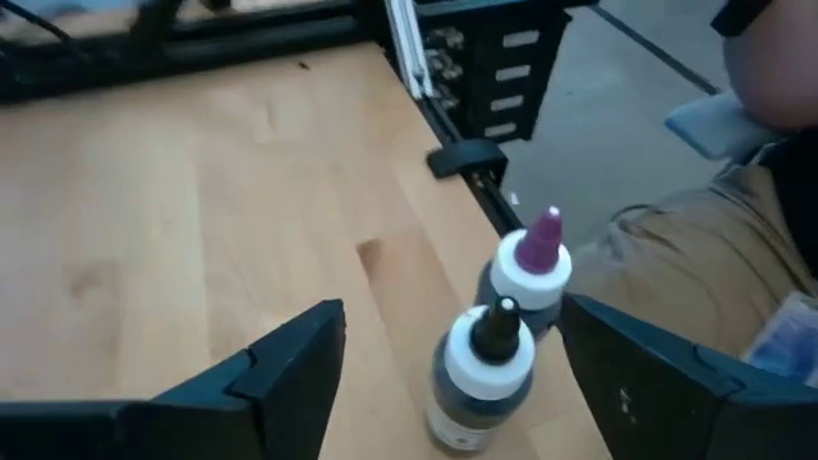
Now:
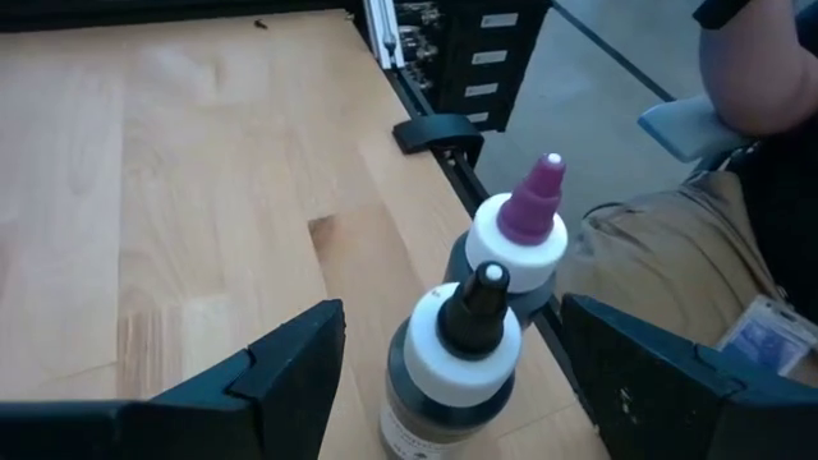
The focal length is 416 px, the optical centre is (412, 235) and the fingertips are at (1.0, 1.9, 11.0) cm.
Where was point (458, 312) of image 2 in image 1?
[484, 329]
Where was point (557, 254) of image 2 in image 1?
[563, 281]
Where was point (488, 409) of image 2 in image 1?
[513, 402]
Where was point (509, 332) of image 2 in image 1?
[524, 343]
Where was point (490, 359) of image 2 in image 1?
[510, 364]
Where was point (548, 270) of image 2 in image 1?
[556, 293]
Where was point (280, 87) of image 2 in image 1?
[324, 124]
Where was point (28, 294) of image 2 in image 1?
[140, 312]
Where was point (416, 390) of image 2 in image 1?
[455, 388]
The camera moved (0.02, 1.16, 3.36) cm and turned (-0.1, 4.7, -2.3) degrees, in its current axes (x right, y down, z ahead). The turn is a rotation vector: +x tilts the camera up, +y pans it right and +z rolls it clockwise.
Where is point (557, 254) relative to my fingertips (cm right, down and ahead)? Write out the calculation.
Match in image 1: (563, 281)
Lens distortion: small
Without the rotation = (563, 281) rotated by (0.1, -4.7, 2.3) degrees = (524, 284)
Parallax in x = 524 − 557 = -33 px
Pixels from centre = 524 − 412 = 112 px
Depth = (focal length × move right − pixels from centre × move ahead) / parallax = (416 × 0.02 − 112 × 3.36) / (-33) = (8.32 − 376.32) / (-33) = -368 / (-33) = 11.2 cm
Right of the camera = (x − centre x) × depth / focal length = (557 − 412) × 11.2 / 416 = 3.9 cm
Down from the camera = (y − centre y) × depth / focal length = (254 − 235) × 11.2 / 416 = 0.5 cm
Offset = (right, down, depth) − fingertips = (3.9, 0.5, 11.2) − (1.0, 1.9, 11.0) = (2.9, -1.4, 0.2) cm
Between the fingers? maybe
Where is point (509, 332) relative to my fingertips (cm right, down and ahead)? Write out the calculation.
Match in image 1: (524, 343)
Lens distortion: small
Without the rotation = (524, 343) rotated by (0.1, -4.7, 2.3) degrees = (484, 344)
Parallax in x = 484 − 509 = -25 px
Pixels from centre = 484 − 412 = 72 px
Depth = (focal length × move right − pixels from centre × move ahead) / parallax = (416 × 0.02 − 72 × 3.36) / (-25) = (8.32 − 241.92) / (-25) = -233.6 / (-25) = 9.3 cm
Right of the camera = (x − centre x) × depth / focal length = (509 − 412) × 9.3 / 416 = 2.2 cm
Down from the camera = (y − centre y) × depth / focal length = (332 − 235) × 9.3 / 416 = 2.2 cm
Offset = (right, down, depth) − fingertips = (2.2, 2.2, 9.3) − (1.0, 1.9, 11.0) = (1.2, 0.3, -1.7) cm
Between the fingers? yes
